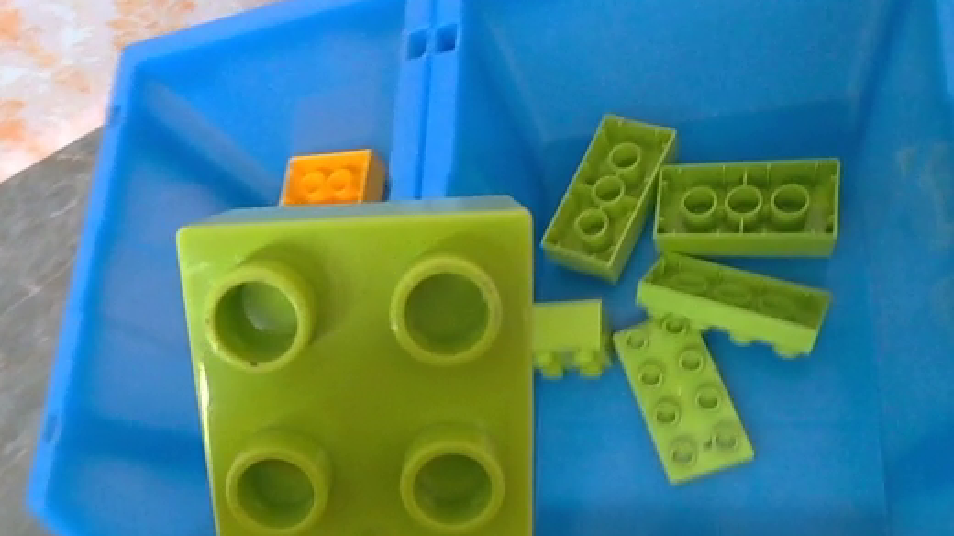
Knock the olive-green lego near (769, 311) into the green brick near (593, 232): which way does the green brick near (593, 232) go on camera, right or left?
left

If you widened the canvas to add room next to the olive-green lego near (769, 311) on the side away from the green brick near (593, 232), which edge would you extend, right or left?
right

Suppose the image is mirrored top-to-bottom; is the green lego near (696, 430) then positioned lower in it than the olive-green lego near (769, 311)?
no

